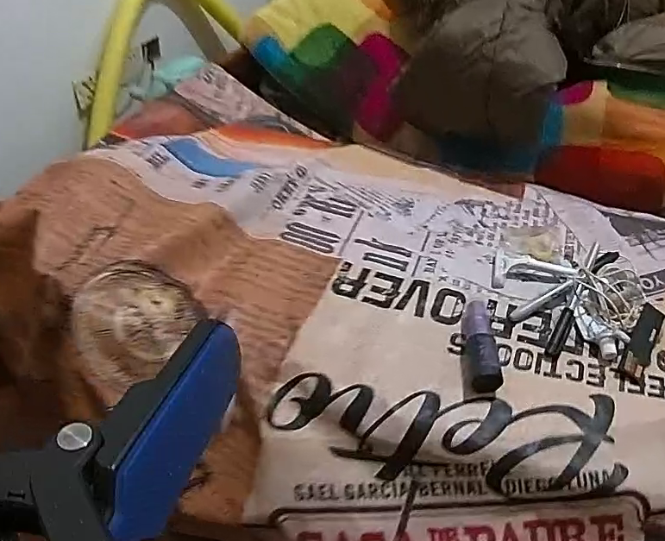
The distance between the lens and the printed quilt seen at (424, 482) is 387 millimeters.
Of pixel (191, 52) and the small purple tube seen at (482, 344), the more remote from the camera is pixel (191, 52).
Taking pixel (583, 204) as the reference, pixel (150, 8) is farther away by 719 millimeters.
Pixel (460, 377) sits 412 millimeters from the camera.
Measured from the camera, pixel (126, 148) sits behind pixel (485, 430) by 197 millimeters.
